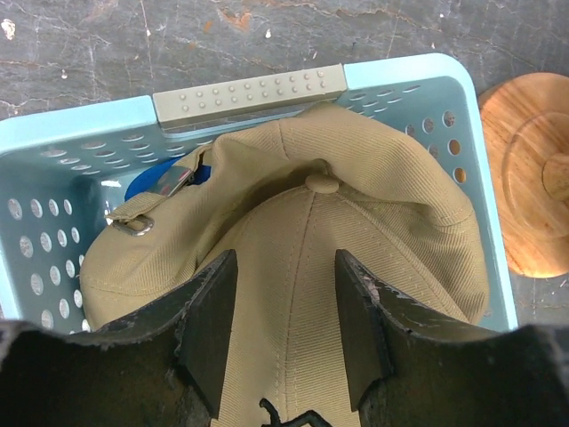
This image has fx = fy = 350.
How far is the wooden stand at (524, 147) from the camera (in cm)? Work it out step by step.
Physical span ≈ 14.5 cm
Opposite edges: (524, 76), (524, 274)
Apparent span = 274 − 76 = 198 px
Depth = focal length × physical span ÷ apparent span = 350 × 14.5 ÷ 198 = 25.6 cm
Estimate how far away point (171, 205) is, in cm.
14.9
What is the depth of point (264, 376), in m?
0.142
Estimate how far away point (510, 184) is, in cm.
24.1
